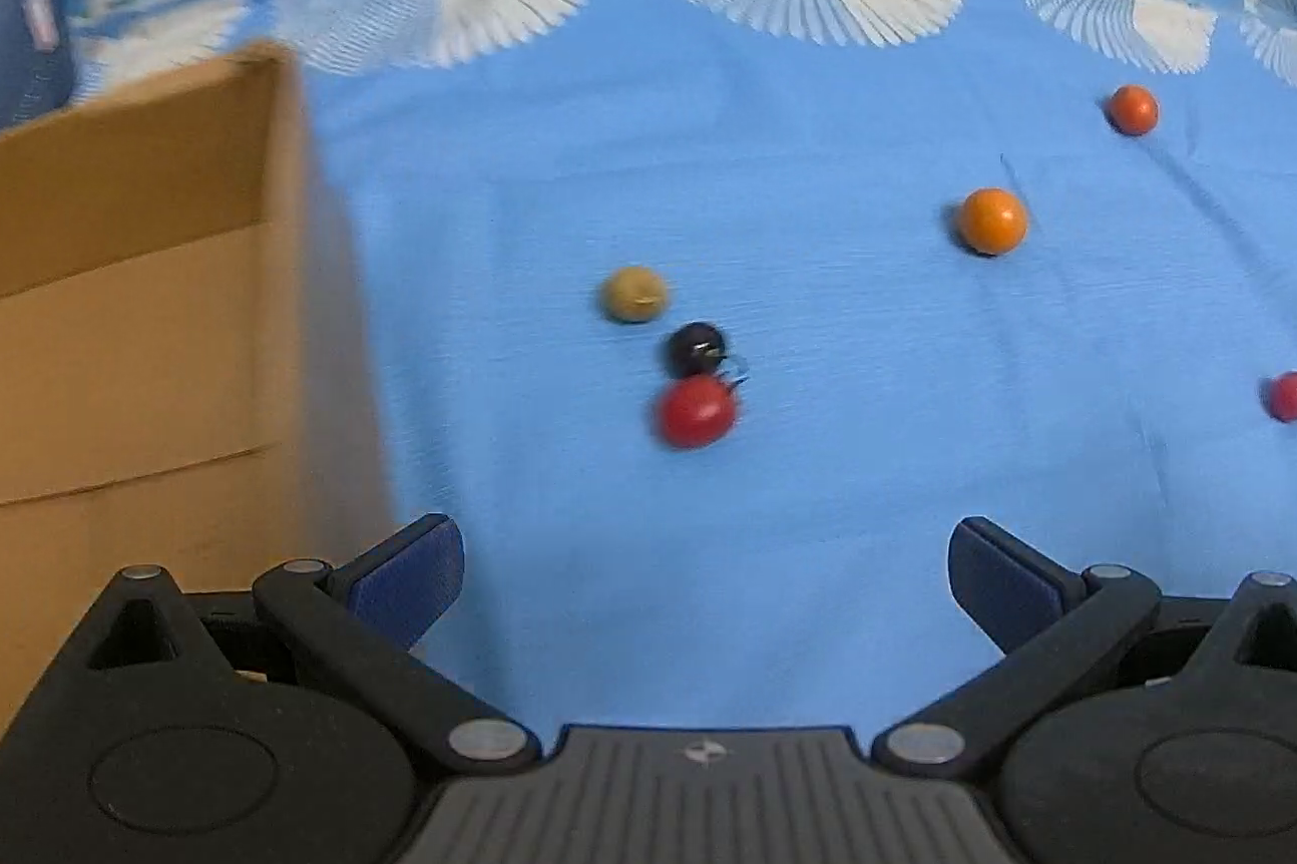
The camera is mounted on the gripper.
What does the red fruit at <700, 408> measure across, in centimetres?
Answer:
3.2 centimetres.
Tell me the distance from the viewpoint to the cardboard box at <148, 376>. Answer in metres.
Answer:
0.271 metres.
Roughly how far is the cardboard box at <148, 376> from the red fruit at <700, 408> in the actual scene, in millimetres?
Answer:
257 millimetres.
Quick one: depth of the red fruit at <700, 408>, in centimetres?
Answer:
30.7 centimetres.
